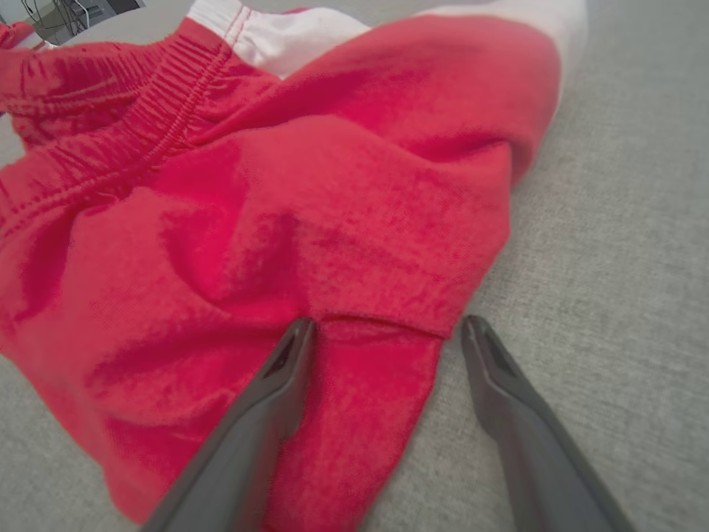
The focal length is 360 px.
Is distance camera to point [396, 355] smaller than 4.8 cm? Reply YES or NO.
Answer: NO
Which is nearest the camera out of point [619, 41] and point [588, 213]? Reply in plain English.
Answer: Of point [619, 41] and point [588, 213], the one in front from the camera's view is point [588, 213].
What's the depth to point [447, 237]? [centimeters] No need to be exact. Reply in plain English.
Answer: The photo places point [447, 237] at a depth of 10 cm.
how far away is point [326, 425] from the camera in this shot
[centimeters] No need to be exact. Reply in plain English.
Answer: The range from the camera to point [326, 425] is 9 cm.
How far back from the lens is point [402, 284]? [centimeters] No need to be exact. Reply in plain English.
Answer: The camera sees point [402, 284] at a depth of 10 cm.
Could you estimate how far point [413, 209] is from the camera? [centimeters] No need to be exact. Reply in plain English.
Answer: From where the picture was taken, point [413, 209] is about 10 cm away.
